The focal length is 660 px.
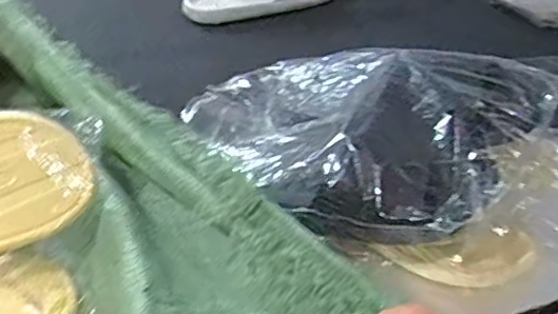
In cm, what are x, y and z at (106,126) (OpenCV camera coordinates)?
(-15.5, -2.7, 57.8)

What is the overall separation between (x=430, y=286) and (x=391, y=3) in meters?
0.606

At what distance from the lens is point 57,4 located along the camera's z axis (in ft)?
3.225

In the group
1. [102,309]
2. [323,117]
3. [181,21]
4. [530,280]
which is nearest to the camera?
[102,309]

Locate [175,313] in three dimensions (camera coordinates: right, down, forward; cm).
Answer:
(-7.7, 11.6, 48.2)

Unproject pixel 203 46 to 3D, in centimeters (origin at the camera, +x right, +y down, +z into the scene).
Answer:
(-11.7, -16.7, 99.4)

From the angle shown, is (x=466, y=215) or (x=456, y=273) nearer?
(x=466, y=215)

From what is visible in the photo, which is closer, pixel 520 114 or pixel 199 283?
pixel 199 283

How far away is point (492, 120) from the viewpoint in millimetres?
586

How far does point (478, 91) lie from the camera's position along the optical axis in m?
0.609

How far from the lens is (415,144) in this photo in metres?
0.553

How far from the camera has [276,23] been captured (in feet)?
3.256

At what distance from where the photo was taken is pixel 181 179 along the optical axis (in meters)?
0.528

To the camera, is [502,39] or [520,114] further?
[502,39]

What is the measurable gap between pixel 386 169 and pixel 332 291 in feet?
0.460

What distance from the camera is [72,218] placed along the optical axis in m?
0.546

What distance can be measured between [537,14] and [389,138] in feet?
1.849

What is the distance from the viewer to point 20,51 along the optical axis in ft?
2.253

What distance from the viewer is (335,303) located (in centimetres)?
43.0

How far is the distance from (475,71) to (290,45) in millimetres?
406

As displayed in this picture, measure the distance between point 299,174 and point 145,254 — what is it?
0.148 metres

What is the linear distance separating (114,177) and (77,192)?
0.068 m

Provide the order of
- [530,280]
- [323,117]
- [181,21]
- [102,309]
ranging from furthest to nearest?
[181,21] → [323,117] → [530,280] → [102,309]
